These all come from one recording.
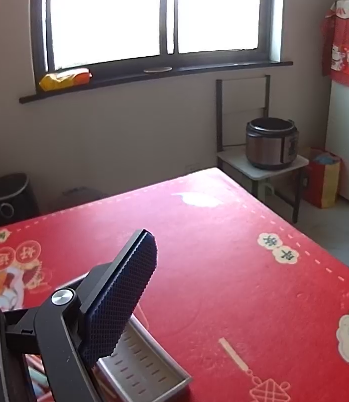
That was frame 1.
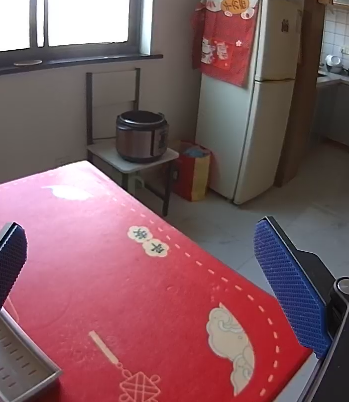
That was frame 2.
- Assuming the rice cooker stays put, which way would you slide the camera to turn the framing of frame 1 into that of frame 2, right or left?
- right
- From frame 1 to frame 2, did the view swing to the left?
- no
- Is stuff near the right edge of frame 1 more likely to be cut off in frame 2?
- no
